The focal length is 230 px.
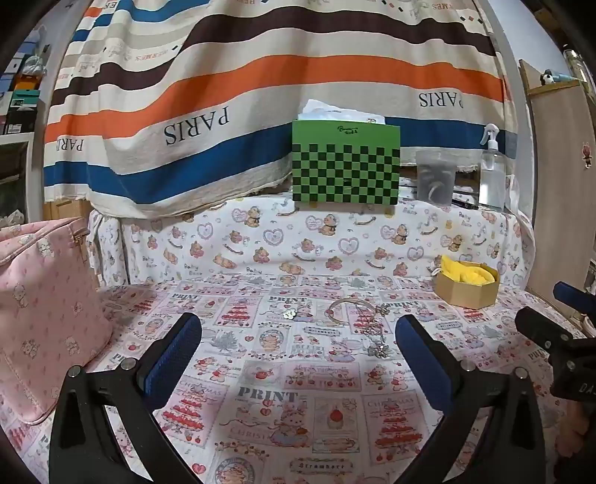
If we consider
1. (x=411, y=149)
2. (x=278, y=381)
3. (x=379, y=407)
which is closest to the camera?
(x=379, y=407)

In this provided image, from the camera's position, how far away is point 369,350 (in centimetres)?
22.5

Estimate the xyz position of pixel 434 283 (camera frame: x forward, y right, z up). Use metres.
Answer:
(0.379, 0.264, -0.067)

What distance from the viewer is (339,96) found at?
0.39 m

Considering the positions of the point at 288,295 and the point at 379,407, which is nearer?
the point at 379,407

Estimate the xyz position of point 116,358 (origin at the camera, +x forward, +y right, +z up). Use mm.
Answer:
(189, -220, -133)

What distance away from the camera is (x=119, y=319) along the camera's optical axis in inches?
10.33

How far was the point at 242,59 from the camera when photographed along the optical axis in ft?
0.98

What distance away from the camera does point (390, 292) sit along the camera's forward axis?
13.87 inches

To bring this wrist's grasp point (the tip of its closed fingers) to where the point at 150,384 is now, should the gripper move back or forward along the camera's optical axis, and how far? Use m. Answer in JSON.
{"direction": "back", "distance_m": 0.076}

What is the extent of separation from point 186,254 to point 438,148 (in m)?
0.59

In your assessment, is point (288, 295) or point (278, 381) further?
point (288, 295)

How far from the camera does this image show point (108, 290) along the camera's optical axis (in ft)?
1.13

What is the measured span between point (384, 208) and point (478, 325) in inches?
9.84

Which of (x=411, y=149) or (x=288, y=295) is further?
(x=411, y=149)

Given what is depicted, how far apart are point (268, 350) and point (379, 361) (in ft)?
0.39

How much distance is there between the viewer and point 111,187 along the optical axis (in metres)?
0.37

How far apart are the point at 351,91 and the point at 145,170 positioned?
423 mm

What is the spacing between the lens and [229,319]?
0.938 ft

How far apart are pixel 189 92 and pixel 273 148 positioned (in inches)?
7.43

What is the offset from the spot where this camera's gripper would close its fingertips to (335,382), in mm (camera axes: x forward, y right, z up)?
(56, 36, -90)

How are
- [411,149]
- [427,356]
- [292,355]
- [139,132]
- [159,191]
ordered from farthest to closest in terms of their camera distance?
[411,149] → [159,191] → [139,132] → [292,355] → [427,356]

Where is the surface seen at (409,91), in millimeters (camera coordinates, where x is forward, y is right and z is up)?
(369, 246, 343)

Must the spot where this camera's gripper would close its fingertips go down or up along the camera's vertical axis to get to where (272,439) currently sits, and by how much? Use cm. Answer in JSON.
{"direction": "down", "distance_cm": 11.1}

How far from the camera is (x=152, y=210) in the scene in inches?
14.55

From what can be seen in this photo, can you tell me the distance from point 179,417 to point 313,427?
4.44 inches

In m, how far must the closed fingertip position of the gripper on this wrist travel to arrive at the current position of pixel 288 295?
0.22
